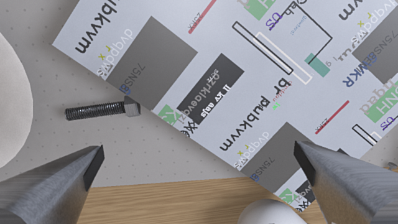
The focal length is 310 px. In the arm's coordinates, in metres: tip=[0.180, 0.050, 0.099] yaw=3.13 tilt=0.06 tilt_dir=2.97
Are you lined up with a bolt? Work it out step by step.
Bolt: pixel (104, 109)
Spot straight below the gripper: (190, 90)
Offset right in the image ≈ -0.065 m
Offset up in the image ≈ -0.018 m
Image right, in the arm's axes = (cos(yaw), sin(yaw)) = (cos(3.13), sin(3.13)) = (-1.000, 0.012)
Image up, in the arm's axes = (-sin(yaw), cos(yaw)) = (-0.012, -1.000)
Move = offset right × image right + offset up × image up = -0.065 × (-1.000, 0.012) + (-0.018) × (-0.012, -1.000) = (0.065, 0.017) m
Goal = tip + move = (0.180, 0.050) + (0.065, 0.017) = (0.245, 0.067) m
Length of the move = √(0.065² + 0.017²) = 0.067 m
Lined up (within 0.02 m)? 0.067 ≥ 0.02, so no
